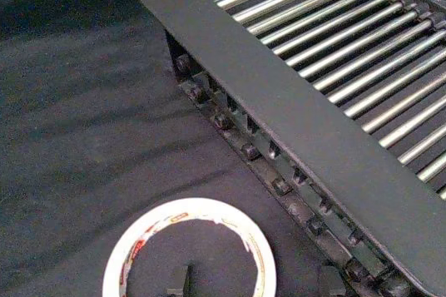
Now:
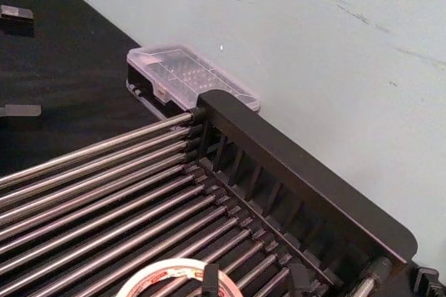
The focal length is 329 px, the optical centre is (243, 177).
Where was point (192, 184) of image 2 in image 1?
[385, 5]
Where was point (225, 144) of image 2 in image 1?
out of view
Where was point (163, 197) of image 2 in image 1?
[358, 18]
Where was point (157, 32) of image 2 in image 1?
out of view
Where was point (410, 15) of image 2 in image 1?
out of view
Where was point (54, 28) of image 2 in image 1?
out of view
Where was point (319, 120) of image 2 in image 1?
out of view
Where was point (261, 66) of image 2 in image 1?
out of view
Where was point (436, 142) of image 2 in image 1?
out of view
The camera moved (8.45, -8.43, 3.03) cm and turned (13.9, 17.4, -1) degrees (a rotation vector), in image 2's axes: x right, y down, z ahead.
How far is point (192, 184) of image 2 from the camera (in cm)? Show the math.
Match in image 1: (385, 5)
Lens distortion: small
With the camera's turn undone = (385, 5) rotated by (-13.9, -17.4, 1) degrees = (272, 107)
Shift in x = 272 - 192 = 80 px
Pixels from centre = 272 - 243 = 29 px
Depth = (focal length * move right - pixels from centre * move ahead) / shift = (329 * 8.45 - 29 * 3.03) / 80 = (2780.05 - 87.87) / 80 = 2692.18 / 80 = 33.7 cm
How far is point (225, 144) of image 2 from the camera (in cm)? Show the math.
Match in image 1: out of view, so can't triangulate
Depth by eye: about 30.4 cm
